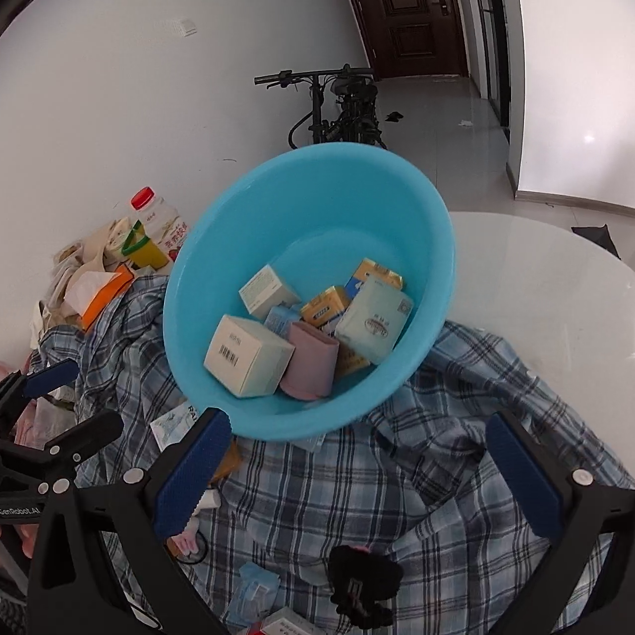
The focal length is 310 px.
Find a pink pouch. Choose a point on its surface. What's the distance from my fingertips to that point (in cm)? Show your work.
Where the fingertips would meet: at (358, 407), depth ≈ 12.9 cm
Pink pouch: at (311, 363), depth ≈ 28.7 cm
Ahead = object depth − fingertip depth = 28.7 − 12.9 = 15.8 cm
Right of the fingertips ≈ -4.4 cm
Down from the fingertips ≈ 0.1 cm
Distance = √(ahead² + right² + down²) = √(15.8² + (-4.4)² + 0.1²) = 16.4 cm
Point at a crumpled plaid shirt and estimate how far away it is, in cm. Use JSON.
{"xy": [432, 487], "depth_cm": 25.1}
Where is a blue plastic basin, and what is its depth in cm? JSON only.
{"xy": [308, 199], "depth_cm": 34.6}
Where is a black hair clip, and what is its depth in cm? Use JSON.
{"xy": [365, 581], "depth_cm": 18.5}
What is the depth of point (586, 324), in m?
0.292
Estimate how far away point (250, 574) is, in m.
0.215
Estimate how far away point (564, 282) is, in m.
0.326
